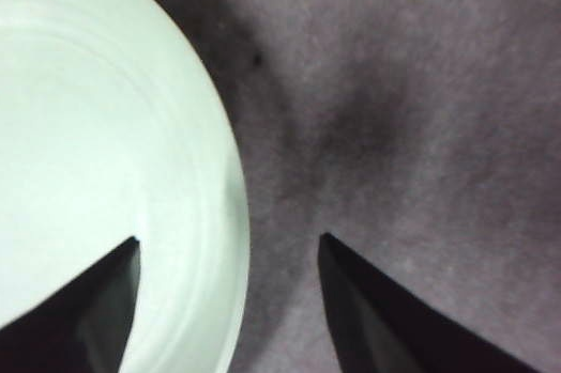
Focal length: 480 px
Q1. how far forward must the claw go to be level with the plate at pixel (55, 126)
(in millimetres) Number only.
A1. 66

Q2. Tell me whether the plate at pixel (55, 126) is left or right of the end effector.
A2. left

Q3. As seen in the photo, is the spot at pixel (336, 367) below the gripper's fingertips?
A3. yes

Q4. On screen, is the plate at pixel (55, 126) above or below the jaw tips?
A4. above

